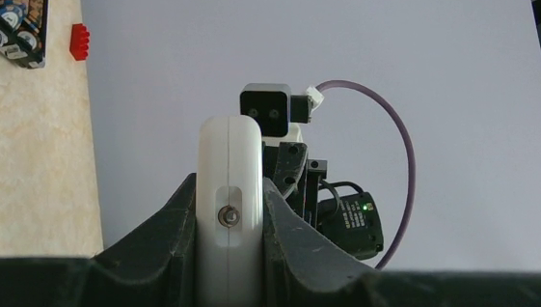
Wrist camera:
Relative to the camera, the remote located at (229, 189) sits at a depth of 10.5cm.
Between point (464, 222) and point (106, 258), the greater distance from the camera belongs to point (464, 222).
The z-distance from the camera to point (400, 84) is 88.6cm.
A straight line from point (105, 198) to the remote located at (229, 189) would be 80.9cm long.
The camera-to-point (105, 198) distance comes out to 83.8cm.
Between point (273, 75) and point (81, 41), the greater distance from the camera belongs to point (273, 75).
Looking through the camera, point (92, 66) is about 84.4cm away.
